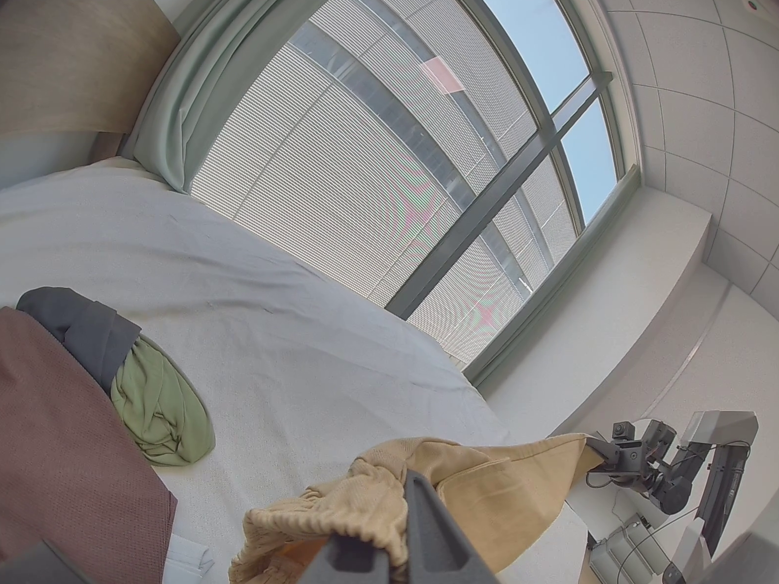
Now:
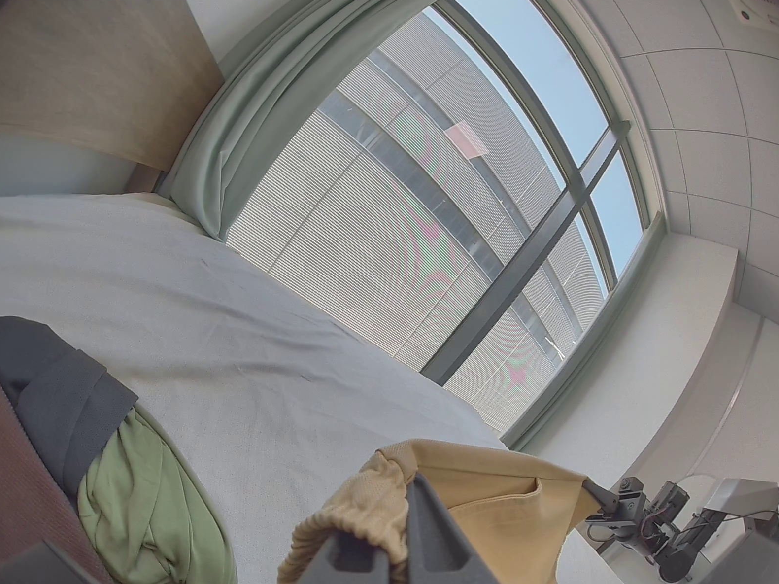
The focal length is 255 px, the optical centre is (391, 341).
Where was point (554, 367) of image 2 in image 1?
[521, 304]
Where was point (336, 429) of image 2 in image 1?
[293, 349]
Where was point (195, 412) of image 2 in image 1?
[181, 337]
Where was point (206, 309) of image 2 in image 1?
[180, 260]
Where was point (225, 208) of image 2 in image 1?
[188, 160]
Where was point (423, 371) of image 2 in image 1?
[388, 305]
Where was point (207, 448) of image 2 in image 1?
[192, 361]
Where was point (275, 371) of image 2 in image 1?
[241, 306]
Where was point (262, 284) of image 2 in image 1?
[228, 231]
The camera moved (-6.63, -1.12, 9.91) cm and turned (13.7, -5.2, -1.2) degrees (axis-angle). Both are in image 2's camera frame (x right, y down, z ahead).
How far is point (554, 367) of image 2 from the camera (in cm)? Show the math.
In image 1: (521, 304)
Lens distortion: too large to triangulate
Estimated depth: about 184.2 cm
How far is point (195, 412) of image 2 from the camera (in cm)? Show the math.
In image 1: (181, 337)
Lens distortion: too large to triangulate
Estimated depth: about 22.8 cm
